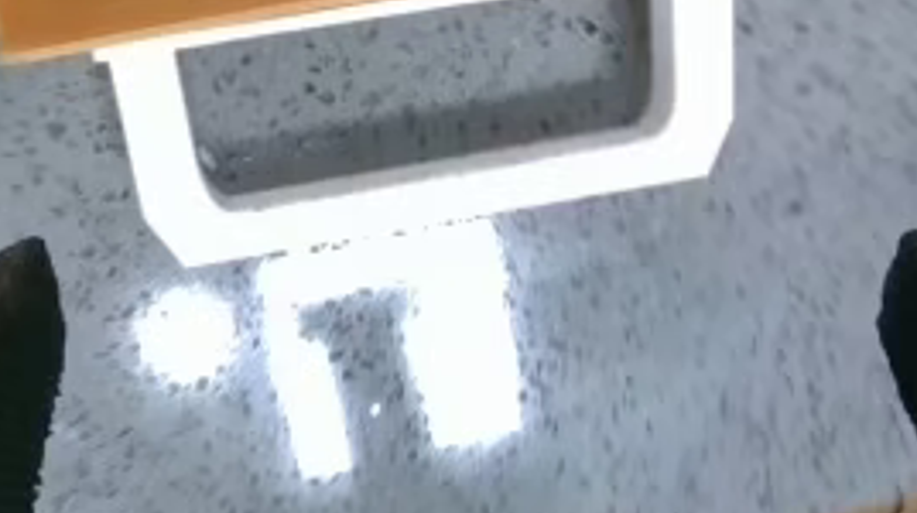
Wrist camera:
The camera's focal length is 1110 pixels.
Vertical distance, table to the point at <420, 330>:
0.0 centimetres
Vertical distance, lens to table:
29.0 centimetres
